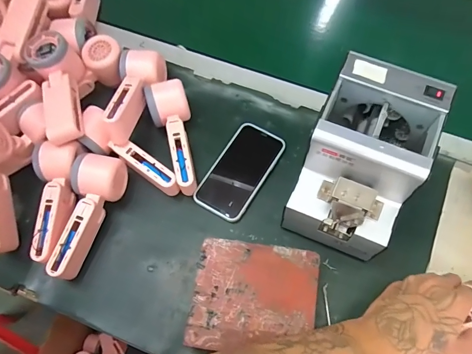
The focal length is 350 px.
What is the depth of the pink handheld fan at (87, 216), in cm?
45.4
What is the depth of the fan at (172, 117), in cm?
49.0
